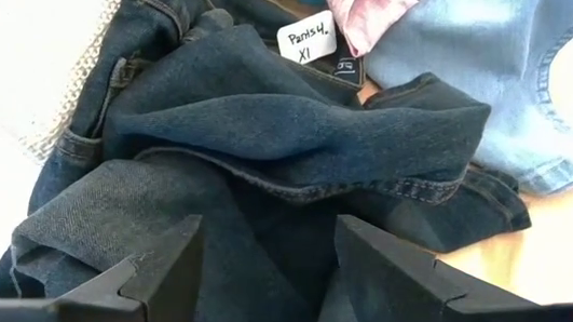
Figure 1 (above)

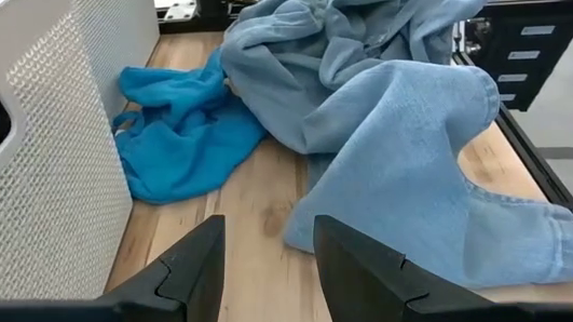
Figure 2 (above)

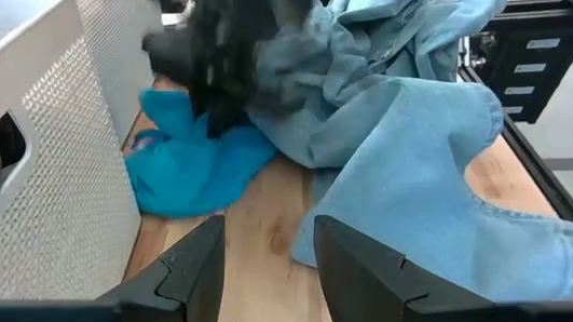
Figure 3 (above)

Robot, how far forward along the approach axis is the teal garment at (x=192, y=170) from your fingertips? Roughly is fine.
Roughly 10 in.

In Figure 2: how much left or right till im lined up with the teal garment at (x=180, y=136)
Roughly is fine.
Something like 3 in to the left.

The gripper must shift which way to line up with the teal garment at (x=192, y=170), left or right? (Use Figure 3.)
Left, as far as I can tell.

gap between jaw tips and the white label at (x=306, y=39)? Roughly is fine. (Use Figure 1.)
The gap is 9 in.

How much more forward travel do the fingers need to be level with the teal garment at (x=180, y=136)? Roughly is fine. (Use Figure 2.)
Approx. 11 in.

